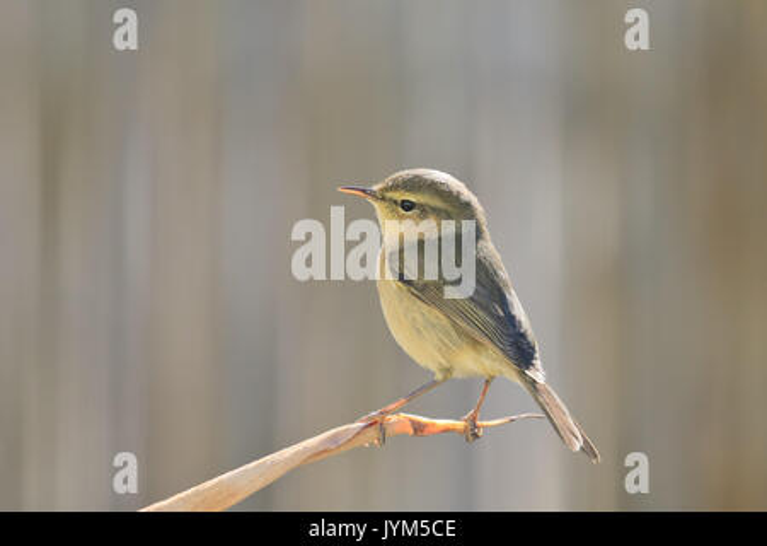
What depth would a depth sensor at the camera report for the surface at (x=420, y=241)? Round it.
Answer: ~0.37 m
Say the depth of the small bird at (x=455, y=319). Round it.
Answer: ~0.37 m
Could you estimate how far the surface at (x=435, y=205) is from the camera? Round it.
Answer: ~0.37 m
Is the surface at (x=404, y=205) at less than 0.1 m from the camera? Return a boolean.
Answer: False
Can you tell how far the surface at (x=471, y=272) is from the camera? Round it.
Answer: ~0.37 m
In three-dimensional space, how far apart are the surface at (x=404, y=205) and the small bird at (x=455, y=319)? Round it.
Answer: ~0.04 m
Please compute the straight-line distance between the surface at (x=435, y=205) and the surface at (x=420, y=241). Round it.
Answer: ~0.01 m
